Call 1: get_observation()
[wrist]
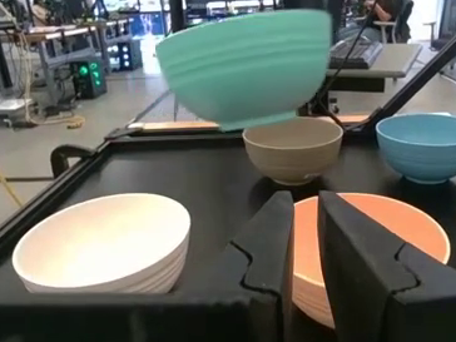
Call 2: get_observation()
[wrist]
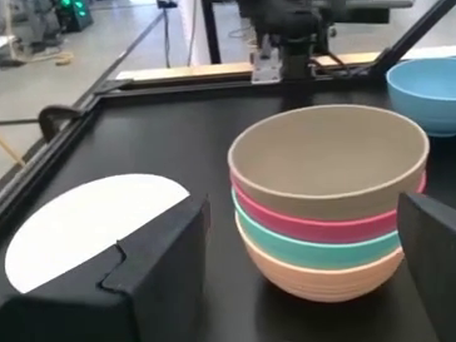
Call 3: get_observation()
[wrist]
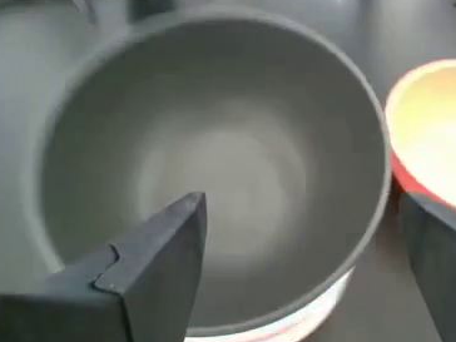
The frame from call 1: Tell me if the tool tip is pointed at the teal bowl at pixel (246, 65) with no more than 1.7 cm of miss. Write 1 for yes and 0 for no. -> 0
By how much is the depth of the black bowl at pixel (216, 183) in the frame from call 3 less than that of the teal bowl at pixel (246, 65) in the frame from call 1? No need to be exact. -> 7 cm.
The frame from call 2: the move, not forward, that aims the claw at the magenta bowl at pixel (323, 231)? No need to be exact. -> Right by 2 cm / down by 8 cm.
